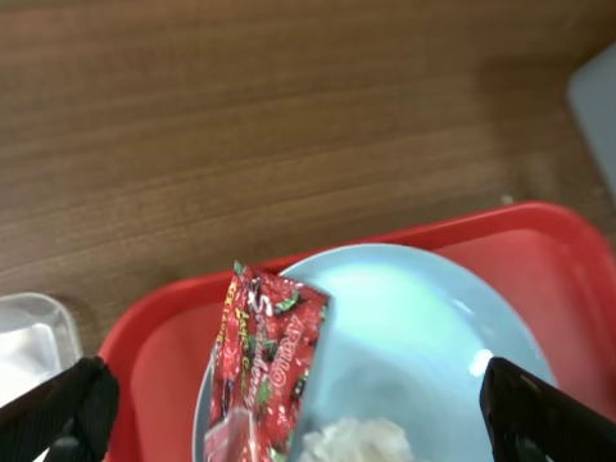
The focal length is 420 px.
the point at column 189, row 139 rearward offset from the point at column 44, row 343: 5.0 cm
Euclidean the point at column 18, row 103–the red wrapper @ column 267, row 347: 20.5 cm
sensor-to-red wrapper @ column 267, row 347 distance: 19.7 cm
sensor-to-point at column 516, row 286 distance: 25.3 cm
dist the point at column 516, row 286 to the point at column 367, row 102: 15.0 cm
distance camera to the point at column 18, row 103: 24.1 cm
the point at column 134, row 425 depth value: 19.8 cm
